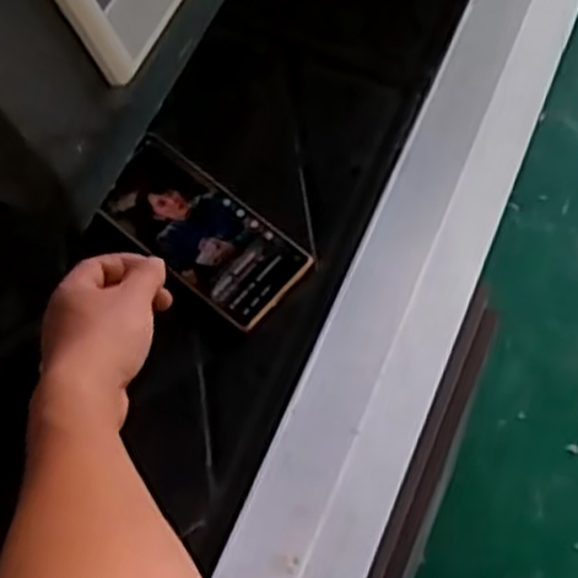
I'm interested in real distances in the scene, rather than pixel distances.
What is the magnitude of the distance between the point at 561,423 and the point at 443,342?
2.321ft

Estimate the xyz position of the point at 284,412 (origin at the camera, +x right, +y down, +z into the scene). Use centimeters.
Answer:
(-0.4, 8.6, 60.6)

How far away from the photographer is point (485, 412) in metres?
1.445

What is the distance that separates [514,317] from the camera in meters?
1.509

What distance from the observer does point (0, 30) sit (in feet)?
0.825

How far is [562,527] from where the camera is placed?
138.1 centimetres

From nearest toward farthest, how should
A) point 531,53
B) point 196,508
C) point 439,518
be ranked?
point 196,508, point 531,53, point 439,518

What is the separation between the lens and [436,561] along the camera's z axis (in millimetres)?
1357

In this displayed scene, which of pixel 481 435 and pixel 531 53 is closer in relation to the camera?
pixel 531 53

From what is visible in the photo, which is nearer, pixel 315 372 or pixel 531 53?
pixel 315 372

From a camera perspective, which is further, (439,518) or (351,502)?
(439,518)

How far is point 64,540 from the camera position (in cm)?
31.8

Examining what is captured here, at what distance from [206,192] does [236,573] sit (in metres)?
0.267

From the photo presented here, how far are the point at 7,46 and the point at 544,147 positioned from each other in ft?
5.012

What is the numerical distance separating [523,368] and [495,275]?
17.0 centimetres

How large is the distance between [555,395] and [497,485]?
182 millimetres

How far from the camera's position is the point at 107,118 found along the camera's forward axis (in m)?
0.300

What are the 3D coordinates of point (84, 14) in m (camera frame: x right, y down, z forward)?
(-0.065, -0.087, 0.274)

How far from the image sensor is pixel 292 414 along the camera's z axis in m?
0.610

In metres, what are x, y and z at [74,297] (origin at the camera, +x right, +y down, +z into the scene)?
(-0.128, 0.005, 0.514)

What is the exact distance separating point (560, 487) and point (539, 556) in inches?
4.41

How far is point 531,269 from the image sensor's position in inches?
61.49

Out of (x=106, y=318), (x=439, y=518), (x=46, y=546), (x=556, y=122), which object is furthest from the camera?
(x=556, y=122)
